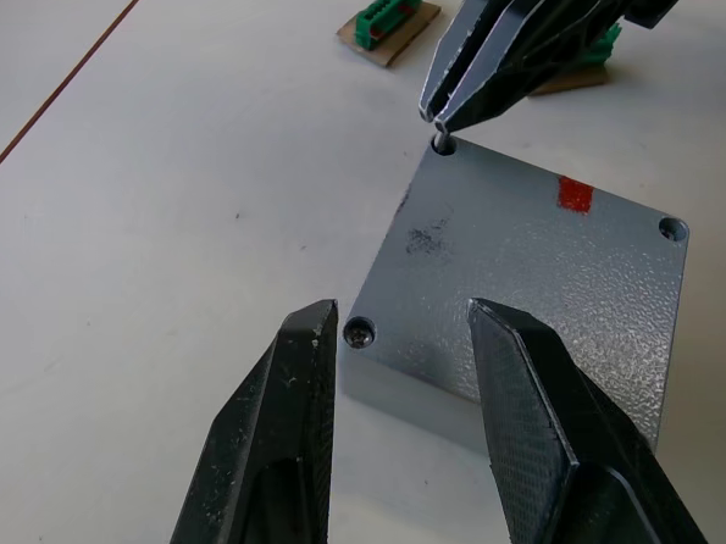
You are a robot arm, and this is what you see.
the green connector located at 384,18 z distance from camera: 0.22 m.
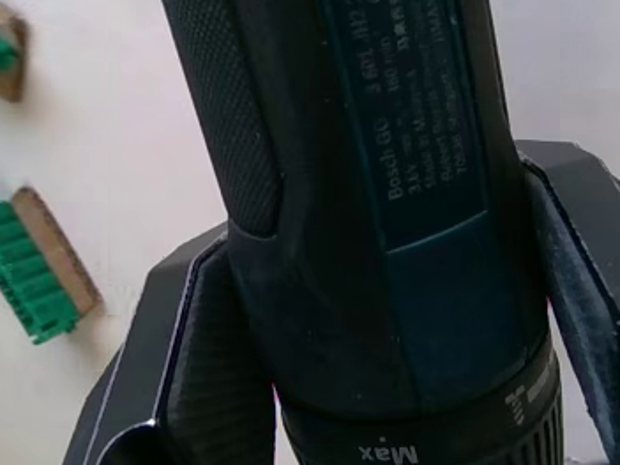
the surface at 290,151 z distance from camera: 0.06 m.
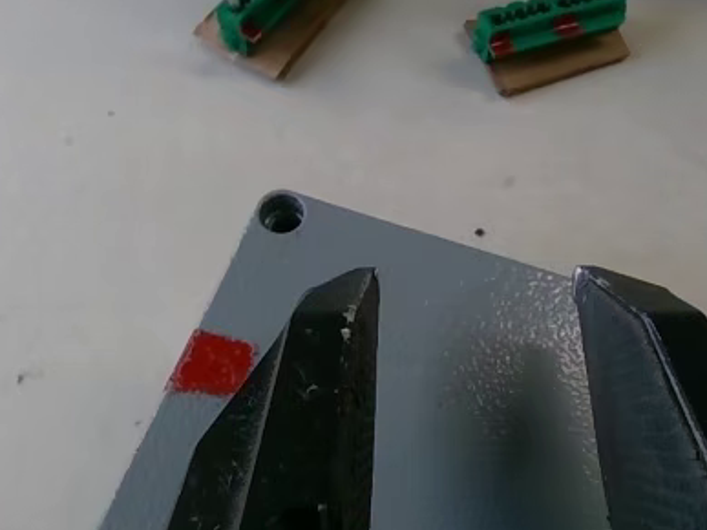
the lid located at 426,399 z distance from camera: 0.11 m.
